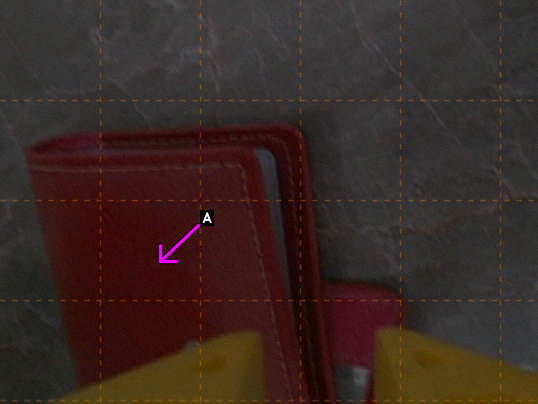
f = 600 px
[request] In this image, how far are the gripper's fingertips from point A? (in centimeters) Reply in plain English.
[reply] Close to 5.7 centimeters.
